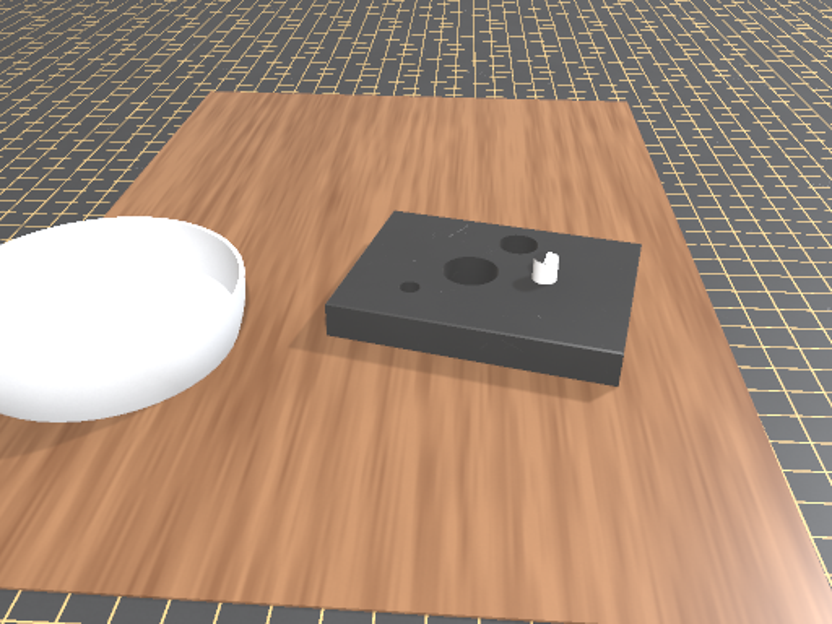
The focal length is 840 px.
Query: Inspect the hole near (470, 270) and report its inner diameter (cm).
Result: 1.9 cm.
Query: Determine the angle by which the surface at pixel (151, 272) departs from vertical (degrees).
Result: 90°.
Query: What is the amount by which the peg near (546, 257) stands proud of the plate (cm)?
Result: 0.8 cm.
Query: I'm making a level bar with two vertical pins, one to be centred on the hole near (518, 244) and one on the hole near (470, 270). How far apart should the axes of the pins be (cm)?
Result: 2.6 cm.
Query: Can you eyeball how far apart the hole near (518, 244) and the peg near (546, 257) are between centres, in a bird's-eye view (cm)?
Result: 2.4 cm.
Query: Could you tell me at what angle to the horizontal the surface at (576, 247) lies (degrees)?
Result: 0°.
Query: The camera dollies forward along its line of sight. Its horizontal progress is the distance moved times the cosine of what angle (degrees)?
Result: 33°.
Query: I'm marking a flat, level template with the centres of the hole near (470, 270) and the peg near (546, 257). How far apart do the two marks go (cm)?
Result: 2.4 cm.
